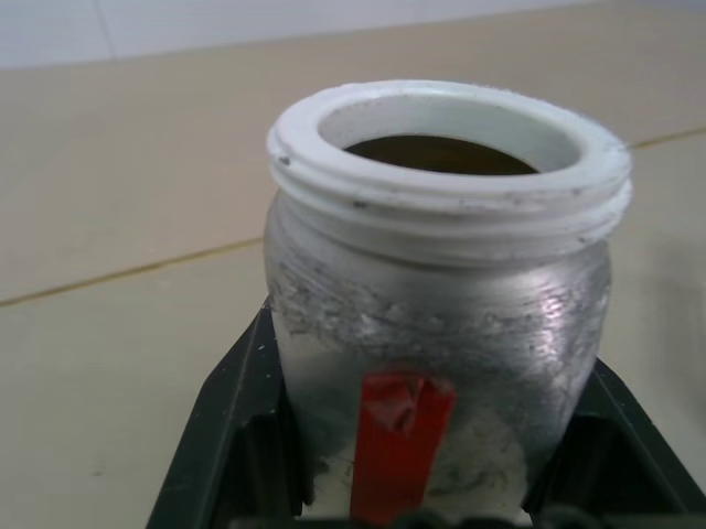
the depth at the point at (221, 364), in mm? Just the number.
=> 68
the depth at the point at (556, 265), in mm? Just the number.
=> 53
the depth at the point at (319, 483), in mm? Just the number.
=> 66
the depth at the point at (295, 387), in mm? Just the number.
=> 60
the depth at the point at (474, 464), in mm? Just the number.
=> 58
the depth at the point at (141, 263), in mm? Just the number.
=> 200
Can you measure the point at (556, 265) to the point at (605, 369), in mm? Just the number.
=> 27
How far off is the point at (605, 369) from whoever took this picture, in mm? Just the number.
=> 68
